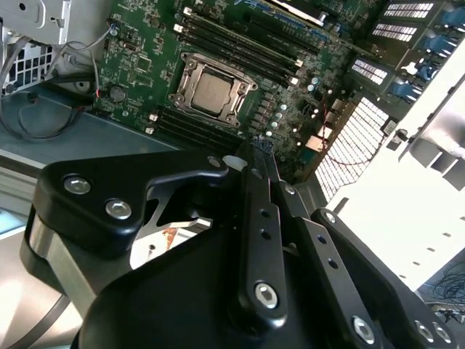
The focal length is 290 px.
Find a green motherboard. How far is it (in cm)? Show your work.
Location: (199, 73)
Endpoints: (104, 52), (344, 91)
Apparent span = sqrt((344 - 104)**2 + (91 - 52)**2) = 243 px
Real span ~ 30.5 cm
Depth = focal length * real span / apparent span = 290 * 30.5 / 243 = 36.4 cm
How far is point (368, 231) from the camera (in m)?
0.511
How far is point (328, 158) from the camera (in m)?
0.362
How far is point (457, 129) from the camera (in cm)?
40.6
